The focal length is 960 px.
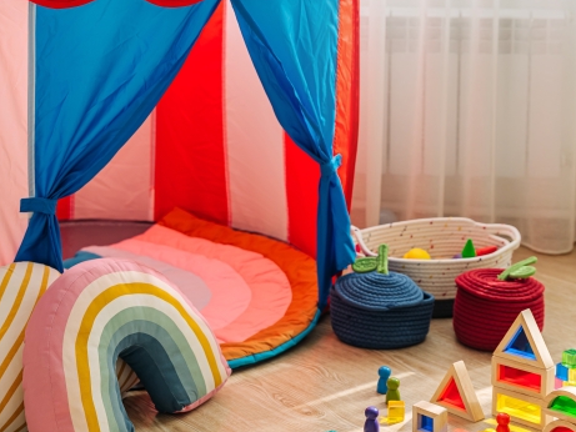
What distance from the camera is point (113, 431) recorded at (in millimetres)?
1863

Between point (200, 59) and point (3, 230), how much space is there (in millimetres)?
1188

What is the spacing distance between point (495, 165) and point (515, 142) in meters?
0.11

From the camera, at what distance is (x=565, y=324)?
8.58 ft

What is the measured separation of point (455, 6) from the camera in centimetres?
332

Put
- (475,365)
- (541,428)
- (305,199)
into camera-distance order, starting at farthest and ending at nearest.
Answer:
(305,199), (475,365), (541,428)

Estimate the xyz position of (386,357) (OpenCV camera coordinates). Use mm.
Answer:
(246, 354, 2396)

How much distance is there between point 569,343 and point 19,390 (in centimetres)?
137

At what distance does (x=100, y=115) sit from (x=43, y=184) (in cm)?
20

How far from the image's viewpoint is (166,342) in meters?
2.02

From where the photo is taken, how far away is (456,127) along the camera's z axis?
3.41 meters

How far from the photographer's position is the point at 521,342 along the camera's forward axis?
207cm

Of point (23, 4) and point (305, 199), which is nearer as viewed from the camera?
point (23, 4)

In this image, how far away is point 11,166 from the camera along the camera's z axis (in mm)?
2160

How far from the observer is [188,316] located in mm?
2091

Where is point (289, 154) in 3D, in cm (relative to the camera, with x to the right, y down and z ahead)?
(0, -19, 292)

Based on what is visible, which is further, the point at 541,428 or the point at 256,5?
the point at 256,5

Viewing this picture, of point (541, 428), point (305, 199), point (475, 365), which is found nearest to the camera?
point (541, 428)

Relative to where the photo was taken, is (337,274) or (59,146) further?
(337,274)

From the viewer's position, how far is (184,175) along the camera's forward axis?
3345 mm

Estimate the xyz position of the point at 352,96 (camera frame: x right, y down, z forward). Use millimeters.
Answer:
(183, -336, 2713)

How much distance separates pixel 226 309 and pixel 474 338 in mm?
666

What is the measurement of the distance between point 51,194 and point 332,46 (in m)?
0.85
